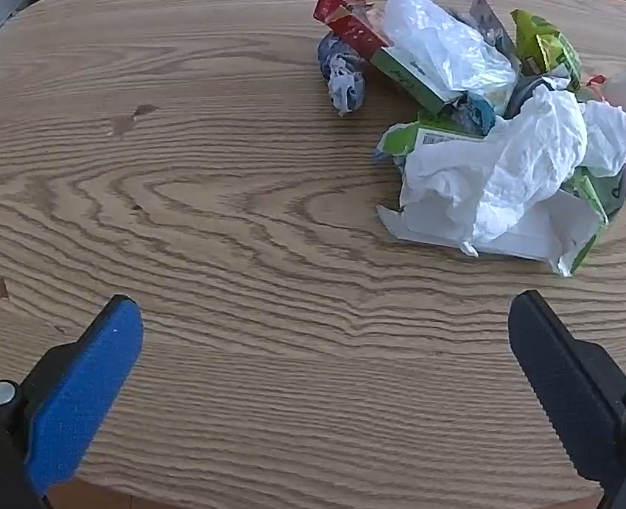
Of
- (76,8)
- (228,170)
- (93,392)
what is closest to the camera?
(93,392)

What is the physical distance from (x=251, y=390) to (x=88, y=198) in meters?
0.166

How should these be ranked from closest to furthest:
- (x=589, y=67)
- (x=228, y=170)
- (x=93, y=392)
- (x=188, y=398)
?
1. (x=93, y=392)
2. (x=188, y=398)
3. (x=228, y=170)
4. (x=589, y=67)

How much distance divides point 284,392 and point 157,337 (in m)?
0.070

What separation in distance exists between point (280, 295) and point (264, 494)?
0.101 meters

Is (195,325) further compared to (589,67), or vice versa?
(589,67)

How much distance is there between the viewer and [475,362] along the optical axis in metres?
0.209

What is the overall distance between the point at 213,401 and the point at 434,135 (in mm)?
180

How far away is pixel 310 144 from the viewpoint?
0.960 feet

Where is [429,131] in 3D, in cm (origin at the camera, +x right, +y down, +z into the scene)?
(6.6, -6.8, 24.2)

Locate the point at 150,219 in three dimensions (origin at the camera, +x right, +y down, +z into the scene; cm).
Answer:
(-9.8, -1.8, 26.0)

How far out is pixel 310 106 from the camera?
0.314 meters

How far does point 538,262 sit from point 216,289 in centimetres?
17.9

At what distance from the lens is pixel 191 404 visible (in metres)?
0.202

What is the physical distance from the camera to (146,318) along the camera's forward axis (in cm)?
22.6

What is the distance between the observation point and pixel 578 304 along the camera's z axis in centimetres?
22.2

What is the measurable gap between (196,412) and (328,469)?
65mm

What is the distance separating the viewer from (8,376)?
0.664ft

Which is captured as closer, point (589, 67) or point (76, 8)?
point (589, 67)

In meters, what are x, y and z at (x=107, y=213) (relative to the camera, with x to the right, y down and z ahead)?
(-0.128, -0.021, 0.263)

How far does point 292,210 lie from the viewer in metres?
0.263

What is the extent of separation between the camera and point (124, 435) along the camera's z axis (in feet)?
0.629

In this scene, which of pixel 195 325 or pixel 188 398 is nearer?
pixel 188 398
